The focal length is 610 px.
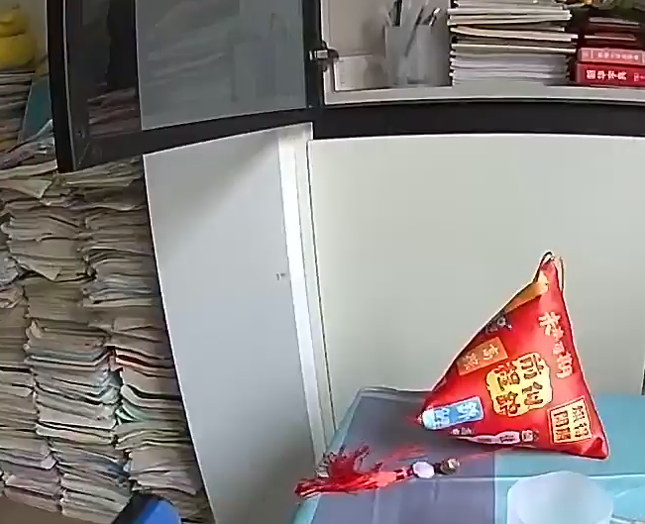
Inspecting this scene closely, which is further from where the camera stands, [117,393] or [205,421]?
[117,393]

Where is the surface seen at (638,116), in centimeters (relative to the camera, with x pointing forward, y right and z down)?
(77.8, 44.6, -22.3)

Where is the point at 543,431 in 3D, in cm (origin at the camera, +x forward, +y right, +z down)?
(55.7, 21.7, 16.8)

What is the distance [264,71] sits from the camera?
760 mm

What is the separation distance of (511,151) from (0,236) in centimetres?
104.3

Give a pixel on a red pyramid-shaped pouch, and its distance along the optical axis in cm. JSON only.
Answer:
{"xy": [525, 376], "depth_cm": 55.4}

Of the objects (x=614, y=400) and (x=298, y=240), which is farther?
(x=298, y=240)

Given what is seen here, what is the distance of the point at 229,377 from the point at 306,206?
30.8cm

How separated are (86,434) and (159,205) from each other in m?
0.62

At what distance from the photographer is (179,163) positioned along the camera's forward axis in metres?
0.91

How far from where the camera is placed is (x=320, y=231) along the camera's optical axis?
94.2 cm

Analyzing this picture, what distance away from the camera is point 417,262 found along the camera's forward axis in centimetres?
91.2

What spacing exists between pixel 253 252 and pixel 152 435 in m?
0.52

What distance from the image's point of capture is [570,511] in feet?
1.29

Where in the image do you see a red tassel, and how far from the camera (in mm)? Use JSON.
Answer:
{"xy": [362, 477], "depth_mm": 580}

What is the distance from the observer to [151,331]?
3.661 feet

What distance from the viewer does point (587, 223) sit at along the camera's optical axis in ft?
2.70

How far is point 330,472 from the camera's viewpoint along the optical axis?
0.59 meters
